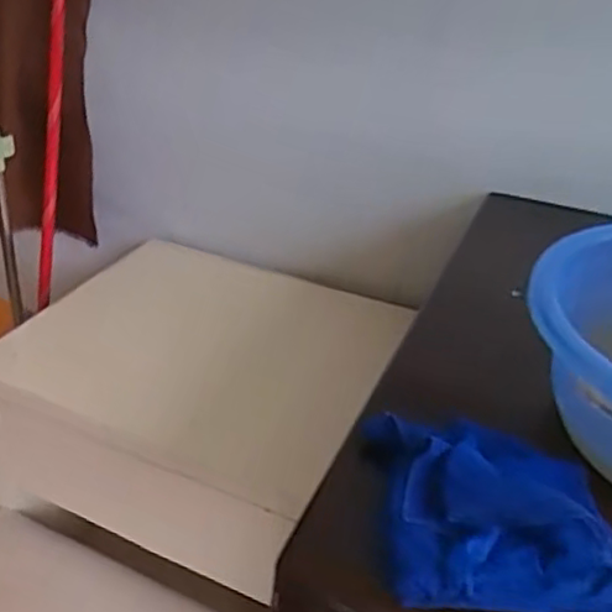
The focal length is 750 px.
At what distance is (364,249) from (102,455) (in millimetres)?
520

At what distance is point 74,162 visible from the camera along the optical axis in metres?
1.261

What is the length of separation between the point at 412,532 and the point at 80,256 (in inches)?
39.61

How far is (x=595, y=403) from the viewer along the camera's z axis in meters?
0.520

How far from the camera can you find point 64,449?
3.172 feet

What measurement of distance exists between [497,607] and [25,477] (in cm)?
77.6

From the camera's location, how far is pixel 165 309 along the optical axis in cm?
110.8

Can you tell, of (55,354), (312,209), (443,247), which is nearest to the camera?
(55,354)

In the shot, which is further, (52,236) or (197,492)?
(52,236)

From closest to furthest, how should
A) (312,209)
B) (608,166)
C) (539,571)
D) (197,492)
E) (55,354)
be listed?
(539,571), (197,492), (55,354), (608,166), (312,209)

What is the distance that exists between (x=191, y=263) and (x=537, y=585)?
0.888m

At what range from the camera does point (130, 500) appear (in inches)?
37.86

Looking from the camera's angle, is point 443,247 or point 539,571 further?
point 443,247

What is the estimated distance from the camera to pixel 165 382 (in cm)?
97.8

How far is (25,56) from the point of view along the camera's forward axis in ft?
3.772

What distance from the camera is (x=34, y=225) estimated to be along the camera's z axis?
1.397 meters

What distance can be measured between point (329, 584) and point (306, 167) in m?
1.299

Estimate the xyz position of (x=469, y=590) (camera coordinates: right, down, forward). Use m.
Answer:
(0.095, 0.167, 0.456)

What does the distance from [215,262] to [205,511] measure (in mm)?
490

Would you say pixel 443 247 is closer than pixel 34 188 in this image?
Yes

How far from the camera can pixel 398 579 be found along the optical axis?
465 mm

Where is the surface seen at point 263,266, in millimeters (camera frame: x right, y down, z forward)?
(-73, -68, 1290)

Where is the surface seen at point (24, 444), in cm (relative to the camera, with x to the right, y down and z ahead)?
(-38.6, 19.0, 100.6)
